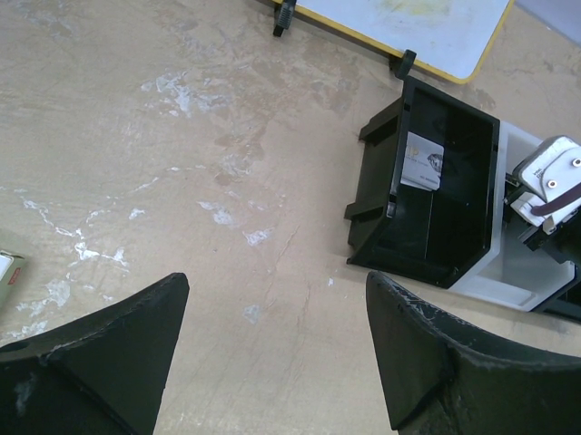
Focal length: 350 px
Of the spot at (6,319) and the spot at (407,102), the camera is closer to the spot at (6,319).
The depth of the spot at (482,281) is 36.6 cm.
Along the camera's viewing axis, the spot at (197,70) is 33.4 cm out.
